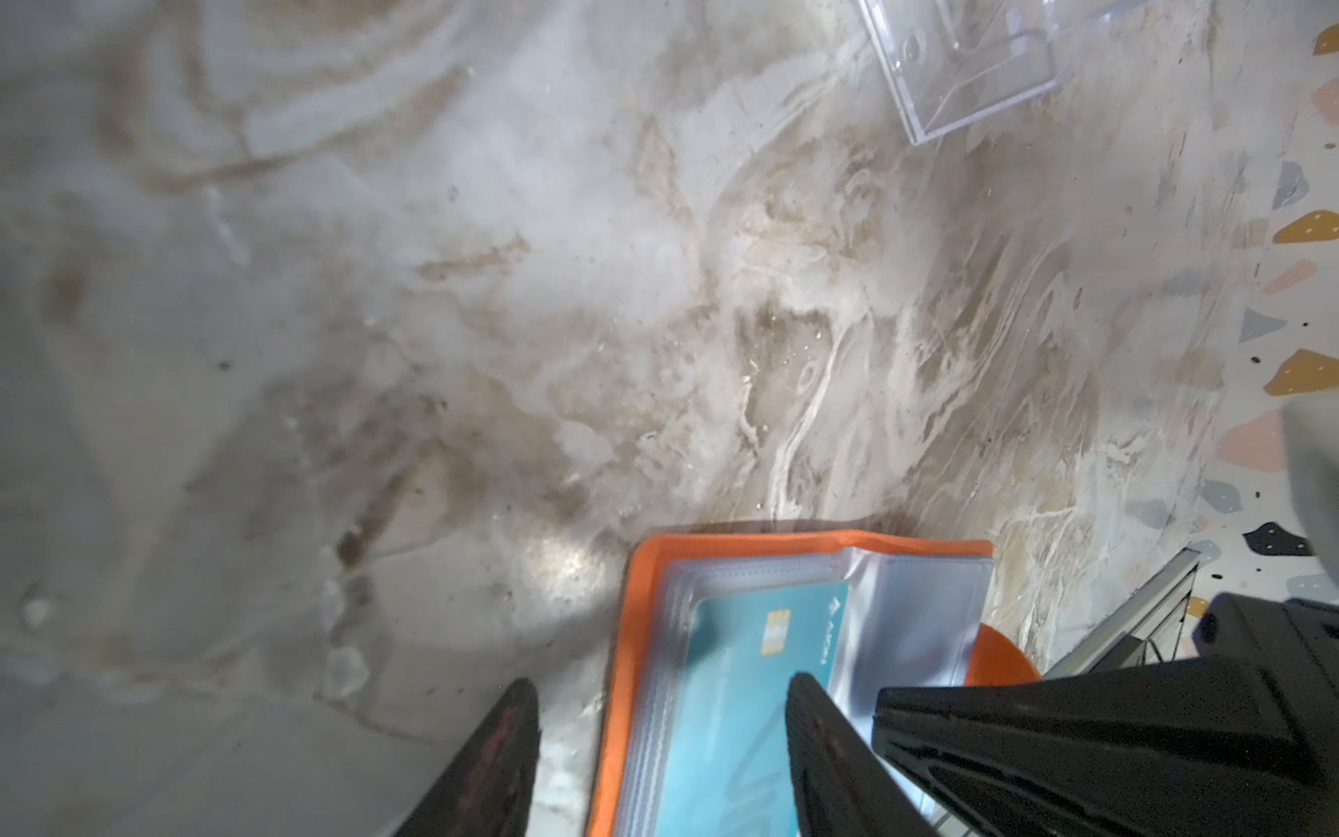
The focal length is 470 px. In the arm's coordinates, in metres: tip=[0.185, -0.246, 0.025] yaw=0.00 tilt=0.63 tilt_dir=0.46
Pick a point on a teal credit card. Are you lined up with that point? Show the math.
Teal credit card: at (764, 635)
Going straight down, the gripper lands at: (621, 670)
Error right in the picture: about 0.038 m
Error up in the picture: about -0.001 m
Picture right, in the arm's axes = (cos(yaw), sin(yaw)) = (cos(0.00), sin(0.00)) = (1.000, 0.000)
Picture up, in the arm's axes = (-sin(yaw), cos(yaw)) = (0.000, 1.000)
Move = error right * picture right + error up * picture up = 0.038 * (1.000, 0.000) + (-0.001) * (0.000, 1.000) = (0.038, -0.001) m
Goal = tip + move = (0.185, -0.246) + (0.038, -0.001) = (0.223, -0.247) m
Length of the move = sqrt(0.038^2 + (-0.001)^2) = 0.038 m
Lined up (within 0.02 m)? 0.038 >= 0.02, so no
